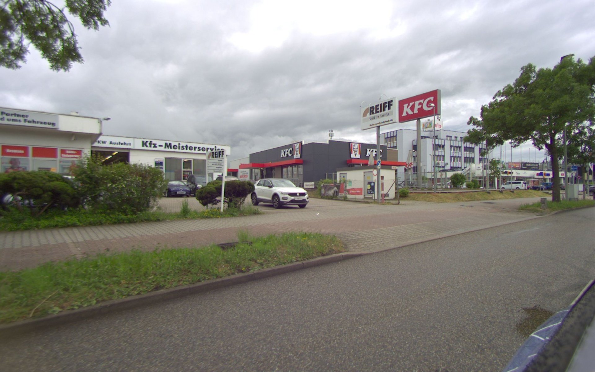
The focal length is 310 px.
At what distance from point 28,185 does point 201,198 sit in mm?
5358

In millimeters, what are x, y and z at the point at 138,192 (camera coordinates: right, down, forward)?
(-5002, 323, 9899)

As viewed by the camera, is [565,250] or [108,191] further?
[108,191]

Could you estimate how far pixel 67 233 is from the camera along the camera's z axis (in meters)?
7.58

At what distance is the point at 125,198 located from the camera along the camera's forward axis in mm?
10051

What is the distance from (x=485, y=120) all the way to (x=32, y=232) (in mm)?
23543

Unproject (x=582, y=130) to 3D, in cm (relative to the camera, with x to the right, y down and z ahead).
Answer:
(2260, -388, 2410)

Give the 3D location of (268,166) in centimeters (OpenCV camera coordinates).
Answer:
(-365, -225, 4494)

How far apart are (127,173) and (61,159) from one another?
11262mm

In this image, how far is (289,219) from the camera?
10987 mm

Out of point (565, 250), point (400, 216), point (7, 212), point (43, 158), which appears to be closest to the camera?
point (565, 250)

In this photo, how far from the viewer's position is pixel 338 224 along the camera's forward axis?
32.3 feet

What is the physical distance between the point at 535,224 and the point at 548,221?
195cm

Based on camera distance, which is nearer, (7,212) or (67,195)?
(7,212)

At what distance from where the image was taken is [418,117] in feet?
134

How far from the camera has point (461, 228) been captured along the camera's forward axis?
10023 millimetres

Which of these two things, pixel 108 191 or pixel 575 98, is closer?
pixel 108 191

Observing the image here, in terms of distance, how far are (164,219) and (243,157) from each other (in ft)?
147

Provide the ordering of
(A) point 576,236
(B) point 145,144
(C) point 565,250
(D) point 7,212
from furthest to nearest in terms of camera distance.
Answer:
1. (B) point 145,144
2. (A) point 576,236
3. (D) point 7,212
4. (C) point 565,250

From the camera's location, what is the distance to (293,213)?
12.7 metres

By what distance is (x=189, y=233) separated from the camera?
7822 millimetres

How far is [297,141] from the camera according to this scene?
3844 centimetres

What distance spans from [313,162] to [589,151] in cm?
2378
